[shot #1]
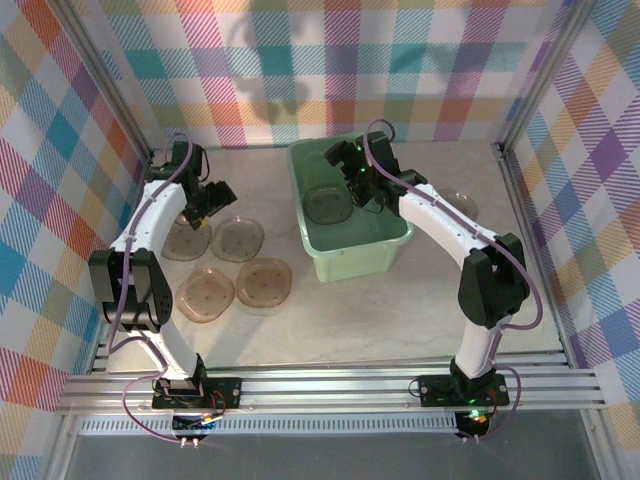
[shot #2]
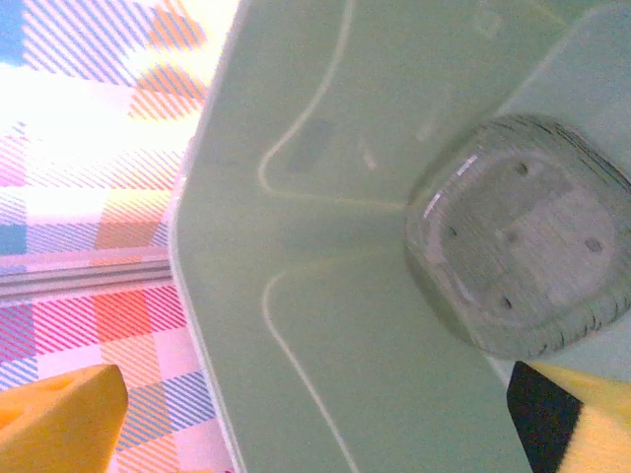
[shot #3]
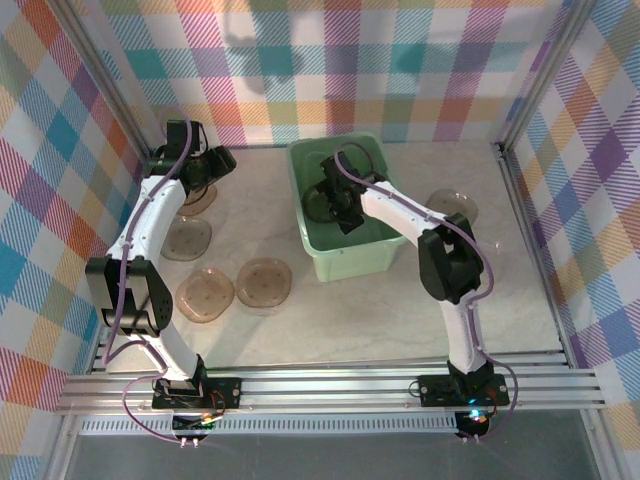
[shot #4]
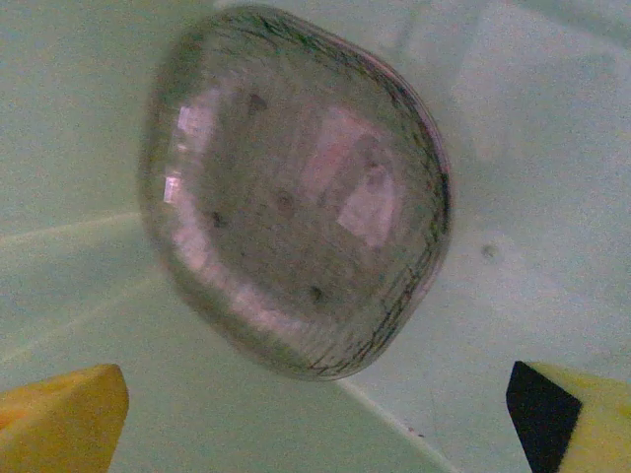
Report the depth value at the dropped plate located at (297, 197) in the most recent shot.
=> About 7.0 in.
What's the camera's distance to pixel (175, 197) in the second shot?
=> Roughly 8.7 in.
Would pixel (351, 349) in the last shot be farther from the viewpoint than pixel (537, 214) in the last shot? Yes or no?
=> yes
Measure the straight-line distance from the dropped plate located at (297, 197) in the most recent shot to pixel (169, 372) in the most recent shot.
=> Straight line: 3.9 in.
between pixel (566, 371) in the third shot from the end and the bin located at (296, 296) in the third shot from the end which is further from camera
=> Farther: the bin located at (296, 296) in the third shot from the end
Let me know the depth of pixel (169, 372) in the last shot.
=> About 6.9 in.
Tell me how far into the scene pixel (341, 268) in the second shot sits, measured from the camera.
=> Depth: 10.9 in.
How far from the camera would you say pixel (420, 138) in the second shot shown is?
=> The camera is 10.4 in from pixel (420, 138) in the second shot shown.
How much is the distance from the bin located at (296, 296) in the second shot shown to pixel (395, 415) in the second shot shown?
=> Roughly 3.6 in.
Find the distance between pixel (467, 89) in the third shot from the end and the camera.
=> The camera is 9.6 in from pixel (467, 89) in the third shot from the end.
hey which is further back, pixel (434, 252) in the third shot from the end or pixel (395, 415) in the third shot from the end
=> Pixel (434, 252) in the third shot from the end is the more distant one.
